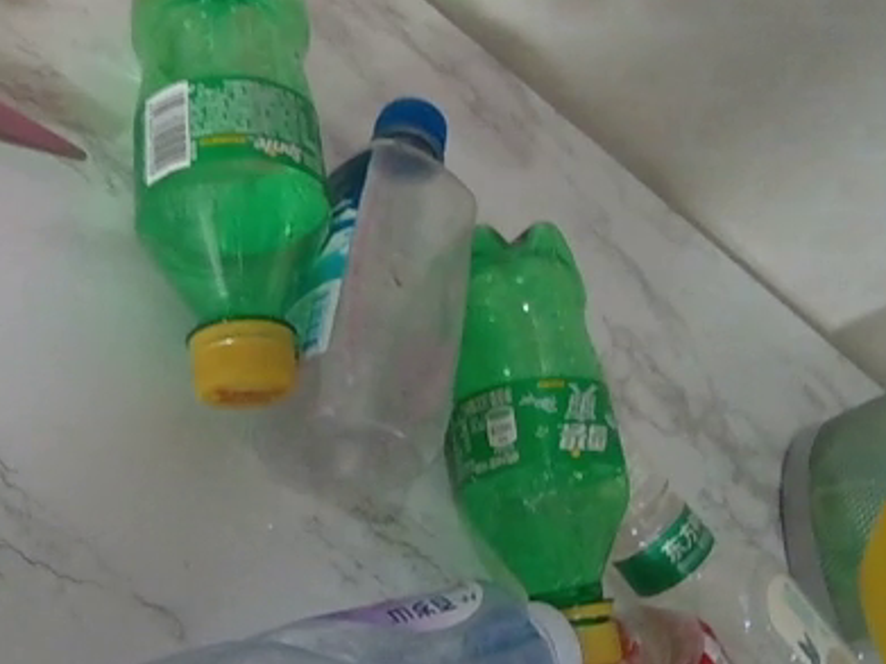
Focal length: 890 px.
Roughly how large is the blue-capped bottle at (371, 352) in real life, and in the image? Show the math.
Actual size ≈ 16.1 cm
Edge pixels: (350, 498), (409, 97)
Apparent size = √((409 − 350)² + (498 − 97)²) = 405 px
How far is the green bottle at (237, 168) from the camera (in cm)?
26.9
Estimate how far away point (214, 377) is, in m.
0.250
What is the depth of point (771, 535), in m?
0.475
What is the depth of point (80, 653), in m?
0.226
